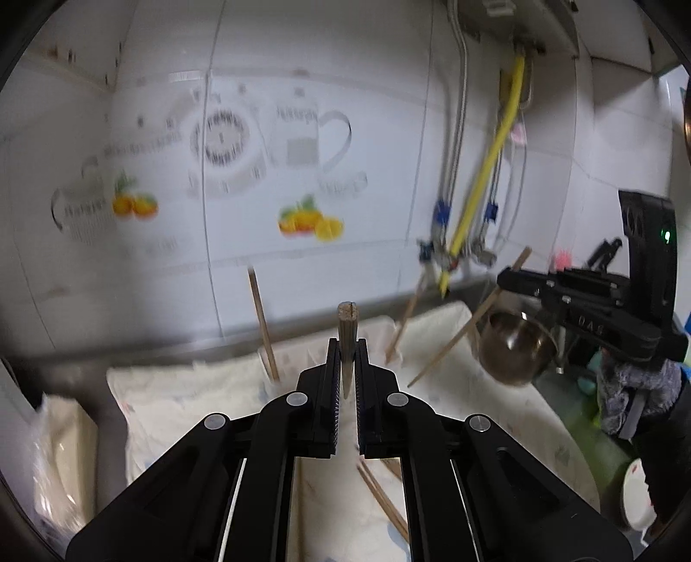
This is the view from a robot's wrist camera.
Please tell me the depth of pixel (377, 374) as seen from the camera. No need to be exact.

About 10 centimetres.

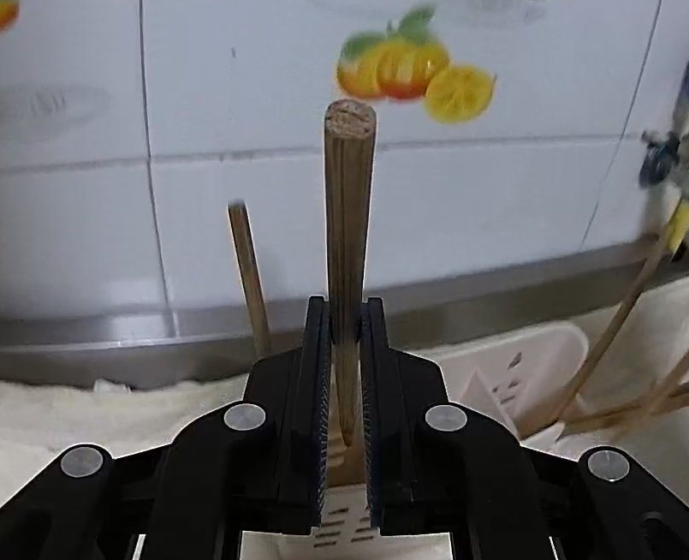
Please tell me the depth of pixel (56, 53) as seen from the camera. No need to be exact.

About 21 centimetres.

